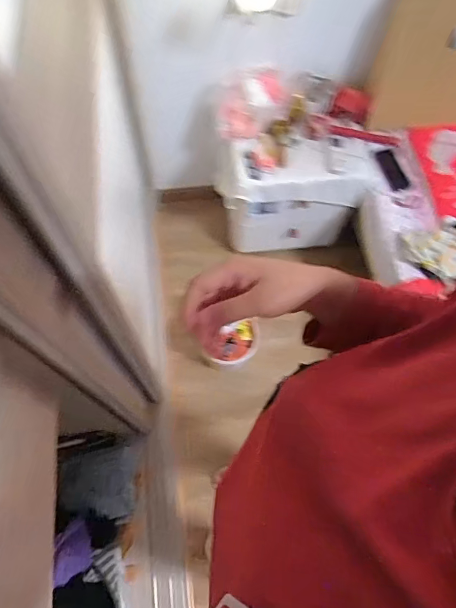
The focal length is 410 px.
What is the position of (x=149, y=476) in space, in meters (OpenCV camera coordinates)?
(-0.231, 0.508, 1.204)

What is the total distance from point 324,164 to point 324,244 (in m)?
0.359

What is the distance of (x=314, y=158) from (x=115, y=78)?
0.656 m

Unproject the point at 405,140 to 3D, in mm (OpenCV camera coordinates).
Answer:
(588, -541, 1346)

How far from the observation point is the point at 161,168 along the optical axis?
164.2cm

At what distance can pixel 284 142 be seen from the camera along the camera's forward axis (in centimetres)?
131.7

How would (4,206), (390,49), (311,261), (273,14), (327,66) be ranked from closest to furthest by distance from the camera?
(4,206) < (273,14) < (390,49) < (327,66) < (311,261)

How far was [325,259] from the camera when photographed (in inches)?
63.74

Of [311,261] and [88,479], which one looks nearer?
[88,479]

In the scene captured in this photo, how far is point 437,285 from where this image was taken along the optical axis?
3.794 ft

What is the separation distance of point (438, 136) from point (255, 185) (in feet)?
2.079

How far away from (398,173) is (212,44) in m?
0.691

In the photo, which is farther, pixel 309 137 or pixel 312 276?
pixel 309 137

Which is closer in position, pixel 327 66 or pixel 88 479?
pixel 88 479

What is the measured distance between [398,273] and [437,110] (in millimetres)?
750

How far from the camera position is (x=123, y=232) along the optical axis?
1.848 metres

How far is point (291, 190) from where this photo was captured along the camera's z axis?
1.276 m

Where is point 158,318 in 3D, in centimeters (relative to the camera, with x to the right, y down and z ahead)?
(-27.7, 5.7, 164.3)

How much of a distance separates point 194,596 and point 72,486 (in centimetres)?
44.1

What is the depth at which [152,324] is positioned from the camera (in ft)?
5.432

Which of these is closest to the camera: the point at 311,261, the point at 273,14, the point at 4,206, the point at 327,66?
the point at 4,206

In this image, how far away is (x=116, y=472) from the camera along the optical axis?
1148 mm

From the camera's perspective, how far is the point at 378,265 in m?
1.200
